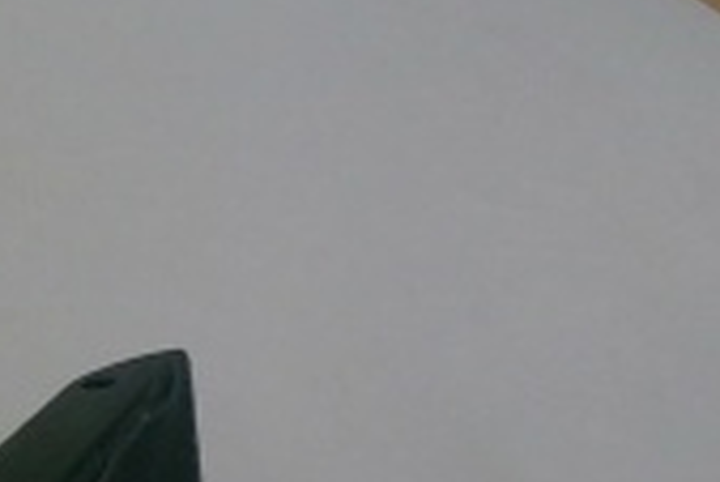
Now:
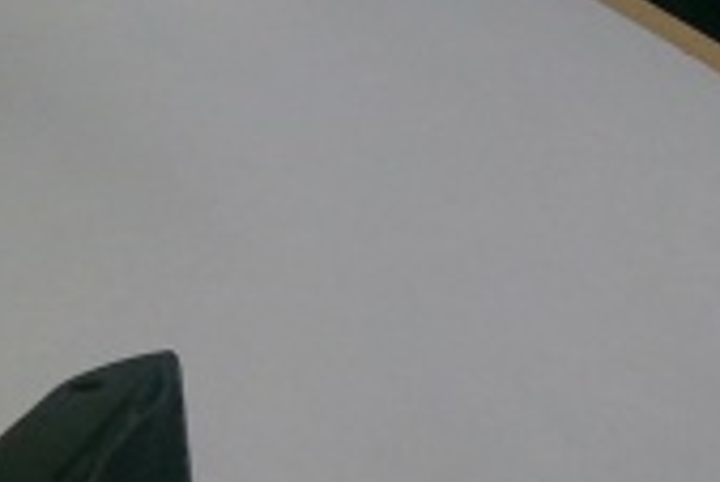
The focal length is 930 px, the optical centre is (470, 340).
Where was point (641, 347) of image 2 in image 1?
[623, 284]
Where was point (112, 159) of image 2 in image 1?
[59, 86]
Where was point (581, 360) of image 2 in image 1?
[561, 298]
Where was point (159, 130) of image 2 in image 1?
[110, 54]
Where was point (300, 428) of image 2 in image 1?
[263, 370]
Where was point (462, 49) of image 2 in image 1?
out of view
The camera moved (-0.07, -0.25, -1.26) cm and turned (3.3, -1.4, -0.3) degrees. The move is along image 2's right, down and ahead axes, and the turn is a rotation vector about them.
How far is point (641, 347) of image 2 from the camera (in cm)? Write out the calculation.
In image 1: (623, 284)
Lens distortion: small
Without the rotation = (623, 284) rotated by (-3.3, 1.4, 0.3) degrees = (646, 338)
Parallax in y = 338 - 347 = -9 px, too small to triangulate
Estimated depth: about 27.7 cm
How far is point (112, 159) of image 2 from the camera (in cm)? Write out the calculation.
In image 1: (59, 86)
Lens distortion: small
Without the rotation = (59, 86) rotated by (-3.3, 1.4, 0.3) degrees = (92, 143)
Parallax in x = 92 - 112 = -20 px
Pixels from centre = 92 - 470 = -378 px
Depth = (focal length * move right - pixels from centre * move ahead) / parallax = (930 * (-0.07) - (-378) * (-1.26)) / (-20) = (-65.1 - 476.28) / (-20) = -541.38 / (-20) = 27.1 cm
